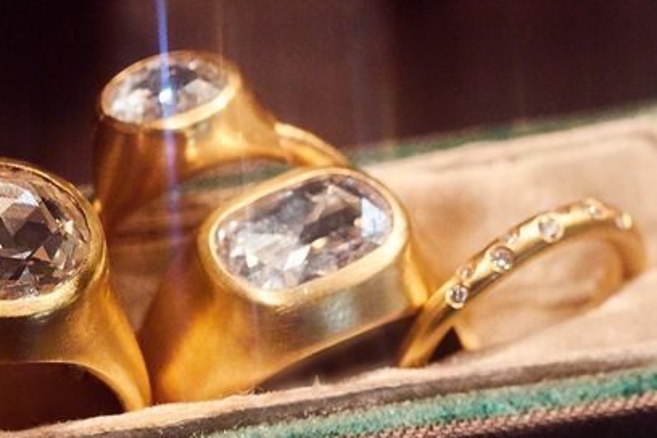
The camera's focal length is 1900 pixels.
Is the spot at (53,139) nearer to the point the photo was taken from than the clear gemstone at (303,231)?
No

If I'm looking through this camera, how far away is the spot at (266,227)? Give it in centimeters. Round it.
15 centimeters, roughly.

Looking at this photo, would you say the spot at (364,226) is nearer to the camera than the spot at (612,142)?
Yes

